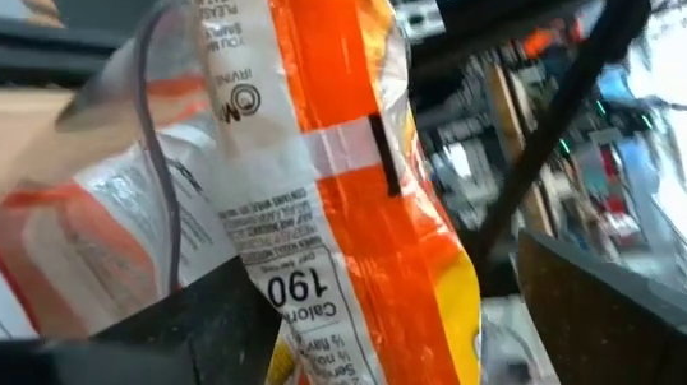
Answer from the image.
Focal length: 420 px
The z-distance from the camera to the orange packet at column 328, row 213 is 75mm.
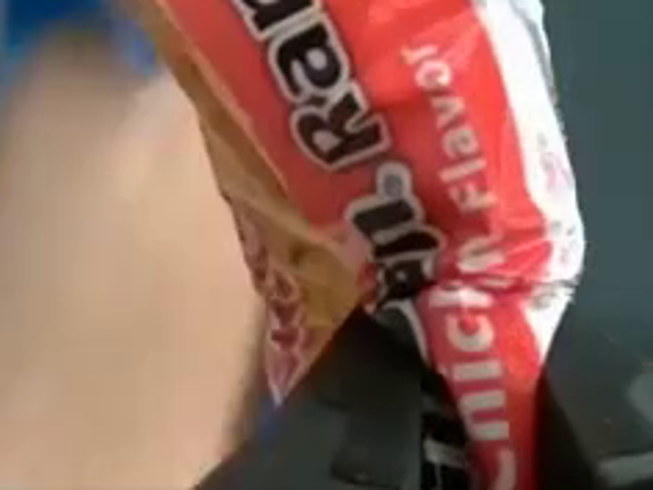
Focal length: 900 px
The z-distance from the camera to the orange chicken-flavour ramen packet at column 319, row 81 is 81mm.
